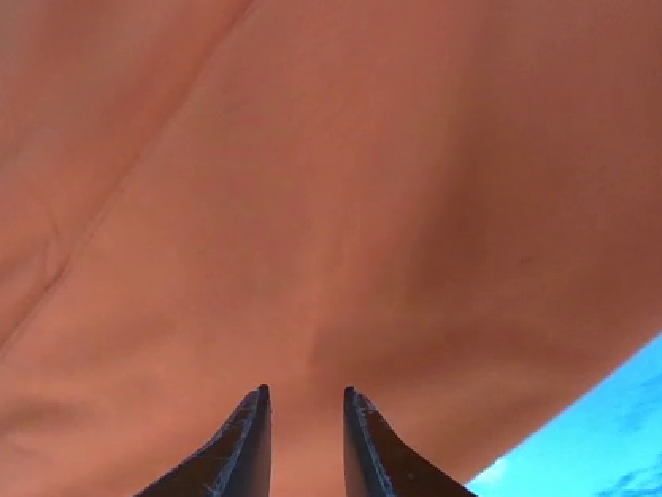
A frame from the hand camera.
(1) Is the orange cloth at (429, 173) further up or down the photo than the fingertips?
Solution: Up.
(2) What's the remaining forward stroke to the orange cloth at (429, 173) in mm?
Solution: About 46 millimeters.
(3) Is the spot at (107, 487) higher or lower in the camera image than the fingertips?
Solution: Lower.
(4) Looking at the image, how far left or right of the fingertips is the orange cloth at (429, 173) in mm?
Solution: Right 31 millimeters.
